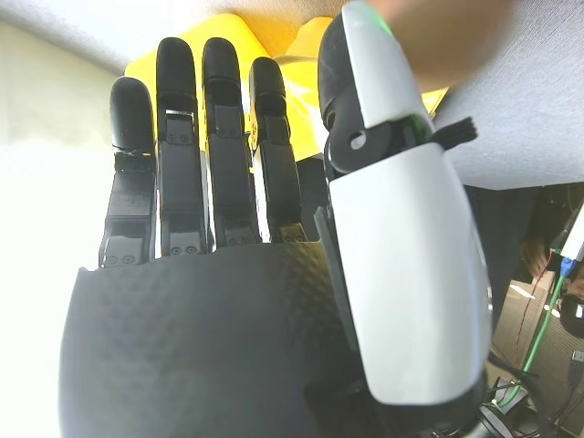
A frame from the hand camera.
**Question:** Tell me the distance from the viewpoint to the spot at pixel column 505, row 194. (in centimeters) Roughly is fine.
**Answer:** about 74 centimeters

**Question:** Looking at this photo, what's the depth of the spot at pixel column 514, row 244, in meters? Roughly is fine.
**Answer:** about 0.75 meters

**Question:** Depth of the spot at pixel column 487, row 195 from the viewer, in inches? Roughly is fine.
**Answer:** about 29 inches

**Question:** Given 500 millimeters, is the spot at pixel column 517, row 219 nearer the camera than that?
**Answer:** no

